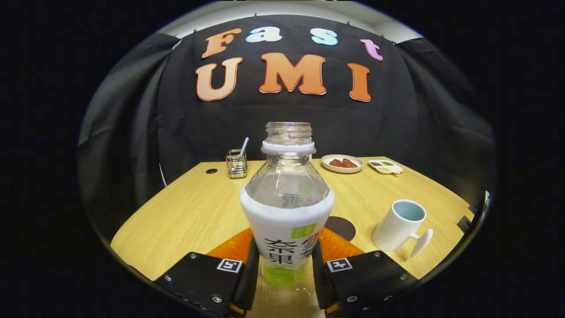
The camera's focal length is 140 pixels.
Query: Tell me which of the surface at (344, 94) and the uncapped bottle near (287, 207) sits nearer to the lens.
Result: uncapped bottle near (287, 207)
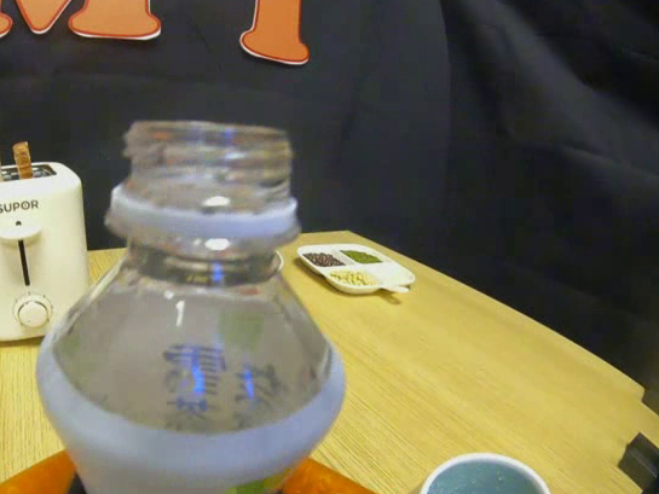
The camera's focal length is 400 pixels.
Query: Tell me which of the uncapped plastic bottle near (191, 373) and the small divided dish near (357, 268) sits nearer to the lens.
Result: uncapped plastic bottle
